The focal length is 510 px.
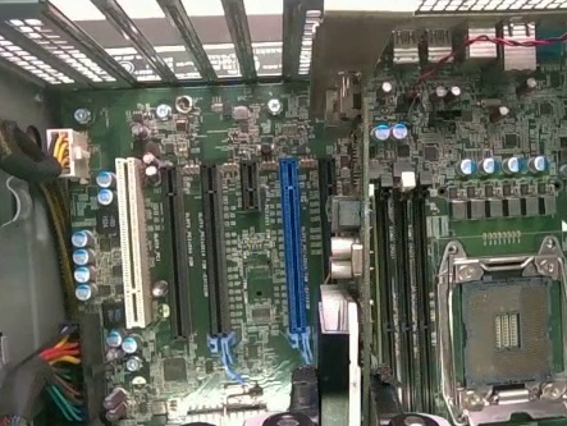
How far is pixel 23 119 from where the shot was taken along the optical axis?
24.7 centimetres

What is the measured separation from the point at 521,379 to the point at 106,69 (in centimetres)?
26.8

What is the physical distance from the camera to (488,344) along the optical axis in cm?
26.9

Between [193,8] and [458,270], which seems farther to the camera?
[458,270]

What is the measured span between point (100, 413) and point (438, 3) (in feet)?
0.842

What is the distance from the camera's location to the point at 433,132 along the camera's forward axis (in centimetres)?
27.2

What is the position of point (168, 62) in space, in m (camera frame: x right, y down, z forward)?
(-0.052, -0.068, 0.234)

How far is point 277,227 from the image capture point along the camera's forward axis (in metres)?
0.272

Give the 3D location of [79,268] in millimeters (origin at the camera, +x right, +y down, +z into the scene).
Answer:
(-104, 28, 265)

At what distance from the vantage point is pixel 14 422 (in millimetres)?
203

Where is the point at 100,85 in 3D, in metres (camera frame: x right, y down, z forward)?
(-0.093, -0.065, 0.265)

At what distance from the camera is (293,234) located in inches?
10.60

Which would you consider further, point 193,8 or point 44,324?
point 44,324

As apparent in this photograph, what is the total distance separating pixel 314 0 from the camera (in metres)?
0.169

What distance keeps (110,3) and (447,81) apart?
0.177 metres

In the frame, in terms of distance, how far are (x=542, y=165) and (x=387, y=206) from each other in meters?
0.088

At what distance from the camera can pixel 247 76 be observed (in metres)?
0.261

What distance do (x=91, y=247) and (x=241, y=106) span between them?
10.8 centimetres

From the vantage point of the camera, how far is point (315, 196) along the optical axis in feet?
0.888

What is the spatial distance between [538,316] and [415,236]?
8.4 centimetres

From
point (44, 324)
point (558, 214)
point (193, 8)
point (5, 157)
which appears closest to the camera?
point (193, 8)

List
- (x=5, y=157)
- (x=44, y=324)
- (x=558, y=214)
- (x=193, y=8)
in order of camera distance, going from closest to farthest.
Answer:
(x=193, y=8) < (x=5, y=157) < (x=44, y=324) < (x=558, y=214)
